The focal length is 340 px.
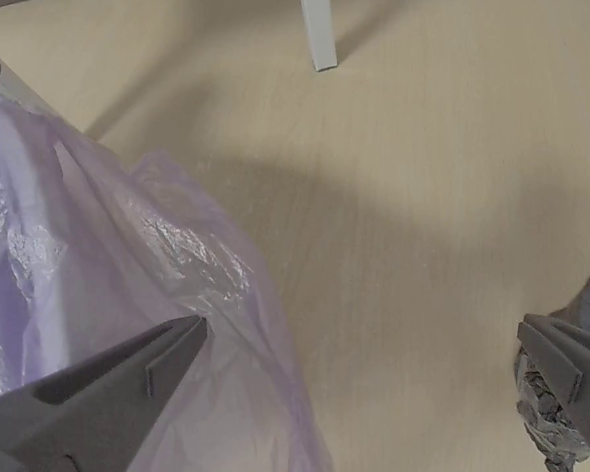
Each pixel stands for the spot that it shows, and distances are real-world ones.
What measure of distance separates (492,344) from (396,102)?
0.848 ft

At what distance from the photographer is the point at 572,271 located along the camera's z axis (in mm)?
259

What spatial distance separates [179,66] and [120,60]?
11.3 centimetres

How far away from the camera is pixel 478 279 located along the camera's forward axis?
279mm

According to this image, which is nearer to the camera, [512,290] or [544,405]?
[544,405]

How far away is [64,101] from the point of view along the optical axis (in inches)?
17.33

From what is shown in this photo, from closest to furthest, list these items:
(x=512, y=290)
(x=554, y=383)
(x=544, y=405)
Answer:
(x=554, y=383) < (x=544, y=405) < (x=512, y=290)

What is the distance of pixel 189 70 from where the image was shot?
1.324ft

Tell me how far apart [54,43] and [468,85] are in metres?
0.682

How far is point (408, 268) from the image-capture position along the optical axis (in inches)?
11.62

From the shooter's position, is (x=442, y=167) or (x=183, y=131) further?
(x=183, y=131)

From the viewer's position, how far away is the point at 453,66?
332 mm

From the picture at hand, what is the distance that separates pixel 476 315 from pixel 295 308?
0.518ft

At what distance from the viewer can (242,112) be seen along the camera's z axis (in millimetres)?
370

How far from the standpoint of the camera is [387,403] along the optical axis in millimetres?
274

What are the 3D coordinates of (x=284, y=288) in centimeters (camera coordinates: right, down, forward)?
(-1.0, 4.7, 31.4)

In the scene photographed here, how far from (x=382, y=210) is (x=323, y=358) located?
0.467 feet

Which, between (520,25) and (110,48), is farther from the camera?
(110,48)

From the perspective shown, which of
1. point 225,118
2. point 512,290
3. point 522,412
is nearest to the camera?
point 522,412

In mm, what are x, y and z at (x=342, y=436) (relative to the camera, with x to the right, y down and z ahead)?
(34, 170, 275)

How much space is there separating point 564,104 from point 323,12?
0.296m

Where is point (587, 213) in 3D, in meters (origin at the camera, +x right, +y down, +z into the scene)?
(0.288, -0.007, 0.265)

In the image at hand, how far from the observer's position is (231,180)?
13.81 inches
